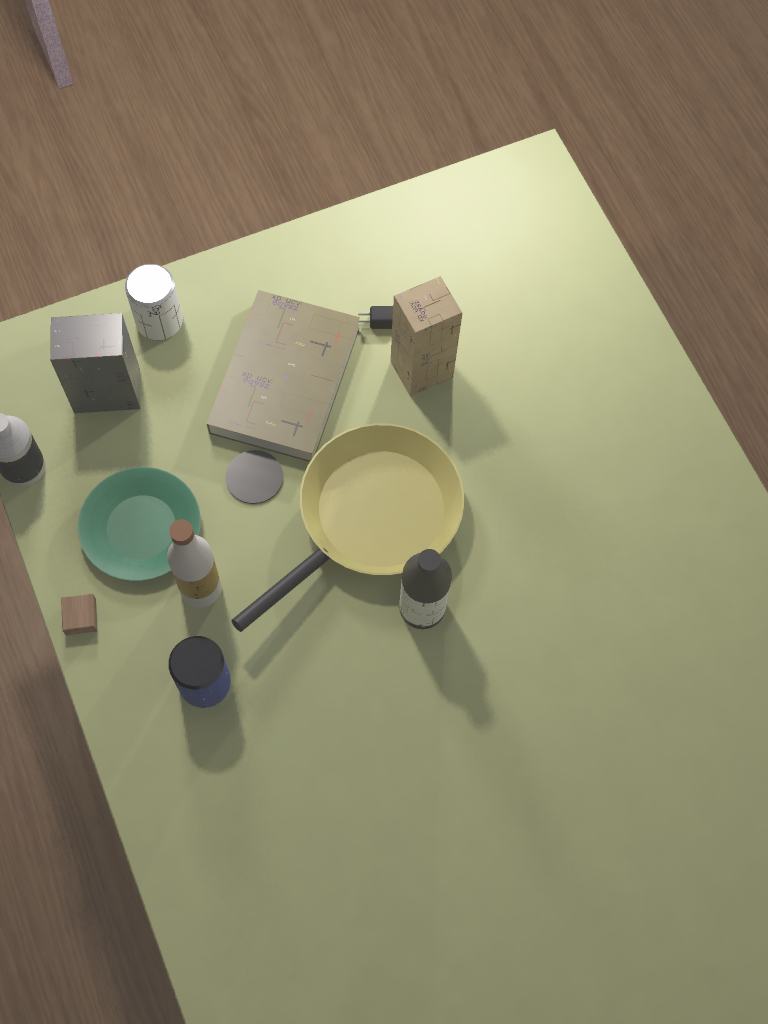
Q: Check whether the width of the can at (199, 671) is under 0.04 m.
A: no
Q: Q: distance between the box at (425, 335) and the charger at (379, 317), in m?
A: 0.20
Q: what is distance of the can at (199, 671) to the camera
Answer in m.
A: 1.73
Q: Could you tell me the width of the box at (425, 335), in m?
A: 0.10
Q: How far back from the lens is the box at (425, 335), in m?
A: 1.86
